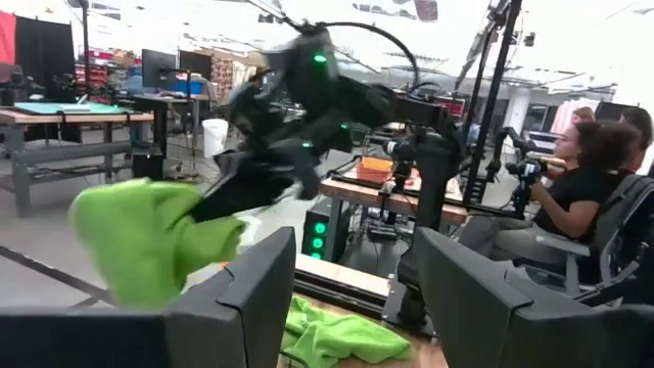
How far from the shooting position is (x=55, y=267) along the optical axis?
7.091ft

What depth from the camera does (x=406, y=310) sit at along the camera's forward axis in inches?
28.33

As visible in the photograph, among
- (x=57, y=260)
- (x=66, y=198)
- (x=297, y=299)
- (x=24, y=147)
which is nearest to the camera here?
(x=297, y=299)

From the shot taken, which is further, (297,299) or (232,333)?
(297,299)

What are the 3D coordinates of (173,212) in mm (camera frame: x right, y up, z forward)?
(-141, -23, 298)

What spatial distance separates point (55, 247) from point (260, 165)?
285.8 cm

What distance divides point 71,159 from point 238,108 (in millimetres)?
4096

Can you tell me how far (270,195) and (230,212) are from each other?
0.041 metres

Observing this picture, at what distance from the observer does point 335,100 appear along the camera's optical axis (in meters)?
0.363

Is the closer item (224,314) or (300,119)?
(224,314)

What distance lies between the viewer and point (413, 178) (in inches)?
81.55

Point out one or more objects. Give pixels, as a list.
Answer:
- person (593, 174)

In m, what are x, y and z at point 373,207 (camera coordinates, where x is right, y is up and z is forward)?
(0.237, -0.108, 1.772)

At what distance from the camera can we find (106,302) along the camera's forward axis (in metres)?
1.915

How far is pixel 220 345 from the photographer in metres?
0.047

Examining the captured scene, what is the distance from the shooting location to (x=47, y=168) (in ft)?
10.405

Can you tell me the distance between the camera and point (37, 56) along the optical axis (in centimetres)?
344.2

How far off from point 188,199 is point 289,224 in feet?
10.312
